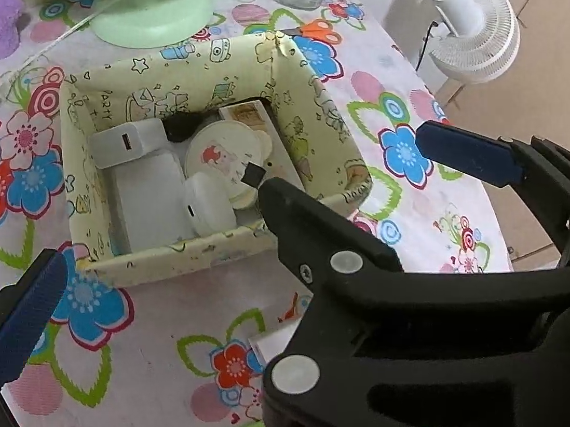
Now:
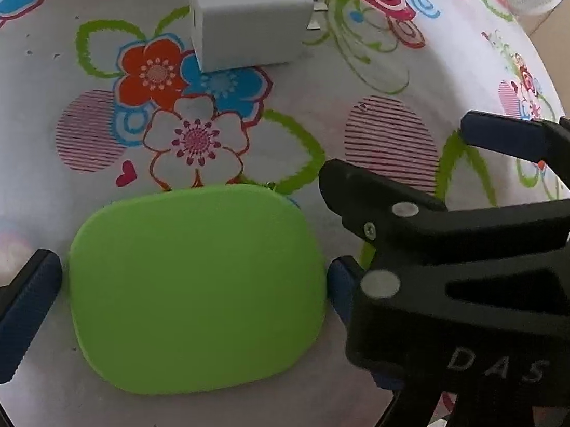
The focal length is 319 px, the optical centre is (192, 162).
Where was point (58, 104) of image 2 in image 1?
[185, 393]
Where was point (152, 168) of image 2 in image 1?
[246, 413]
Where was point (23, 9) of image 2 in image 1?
[120, 323]
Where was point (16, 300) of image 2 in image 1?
on the gripper
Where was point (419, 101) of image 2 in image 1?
hidden
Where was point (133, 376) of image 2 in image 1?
out of view
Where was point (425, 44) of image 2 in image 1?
hidden
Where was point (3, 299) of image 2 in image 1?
on the gripper
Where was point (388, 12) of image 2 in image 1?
hidden
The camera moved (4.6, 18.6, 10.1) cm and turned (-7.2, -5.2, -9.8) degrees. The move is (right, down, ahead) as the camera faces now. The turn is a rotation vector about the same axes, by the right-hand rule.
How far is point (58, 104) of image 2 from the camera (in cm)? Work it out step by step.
Same point in image 1: (185, 393)
Lens distortion: too large to triangulate
Depth by eye ~ 13.5 cm
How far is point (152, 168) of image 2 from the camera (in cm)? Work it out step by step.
Same point in image 1: (246, 413)
Lens distortion: too large to triangulate
Depth by eye ~ 12.4 cm
